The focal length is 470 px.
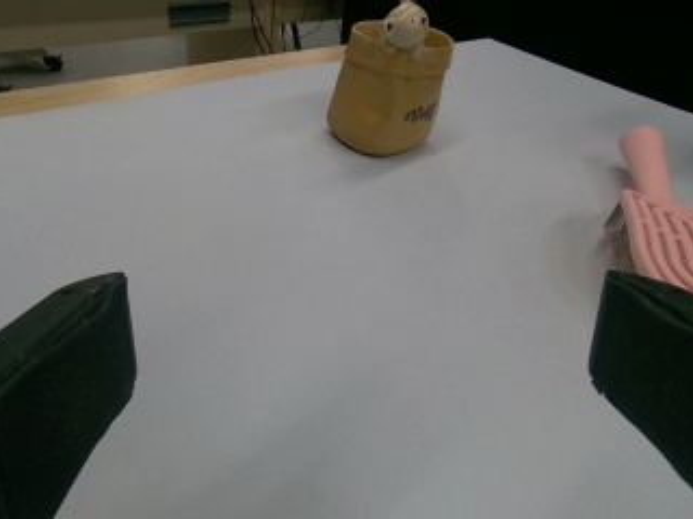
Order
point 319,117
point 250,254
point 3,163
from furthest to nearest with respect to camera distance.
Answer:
1. point 319,117
2. point 3,163
3. point 250,254

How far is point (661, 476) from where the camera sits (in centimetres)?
18.8

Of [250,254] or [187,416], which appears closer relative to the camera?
[187,416]

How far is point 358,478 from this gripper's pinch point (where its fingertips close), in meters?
0.09

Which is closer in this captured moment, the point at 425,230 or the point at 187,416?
the point at 187,416

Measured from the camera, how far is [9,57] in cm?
168.3

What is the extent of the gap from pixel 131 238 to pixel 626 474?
245 mm

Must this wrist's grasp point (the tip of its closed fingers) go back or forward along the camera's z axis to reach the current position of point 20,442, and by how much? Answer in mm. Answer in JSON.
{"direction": "back", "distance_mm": 59}

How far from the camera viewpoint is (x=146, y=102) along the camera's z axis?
0.36 m

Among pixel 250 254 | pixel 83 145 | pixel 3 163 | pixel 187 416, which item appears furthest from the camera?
pixel 83 145

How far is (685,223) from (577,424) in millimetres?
155

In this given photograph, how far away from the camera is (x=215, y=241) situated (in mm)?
251

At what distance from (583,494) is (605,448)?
0.03 metres

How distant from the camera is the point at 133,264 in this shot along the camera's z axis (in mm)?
227

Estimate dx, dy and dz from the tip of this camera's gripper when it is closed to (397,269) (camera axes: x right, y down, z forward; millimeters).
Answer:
(26, -2, 144)

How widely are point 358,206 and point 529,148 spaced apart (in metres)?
0.19

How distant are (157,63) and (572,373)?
2.23m

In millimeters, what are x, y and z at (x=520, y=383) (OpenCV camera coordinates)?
(76, 55, 212)

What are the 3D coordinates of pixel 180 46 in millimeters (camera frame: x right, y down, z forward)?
(-790, -1017, 2178)

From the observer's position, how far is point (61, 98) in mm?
354

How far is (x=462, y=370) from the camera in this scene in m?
0.21

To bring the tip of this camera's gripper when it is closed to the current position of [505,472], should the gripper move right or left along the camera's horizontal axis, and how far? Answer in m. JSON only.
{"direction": "right", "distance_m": 0.057}

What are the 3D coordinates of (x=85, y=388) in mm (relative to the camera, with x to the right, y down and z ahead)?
(-39, 19, 67)

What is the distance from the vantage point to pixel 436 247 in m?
0.28

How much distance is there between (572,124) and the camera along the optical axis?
468mm

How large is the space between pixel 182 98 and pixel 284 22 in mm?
1480

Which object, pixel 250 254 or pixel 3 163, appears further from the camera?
pixel 3 163
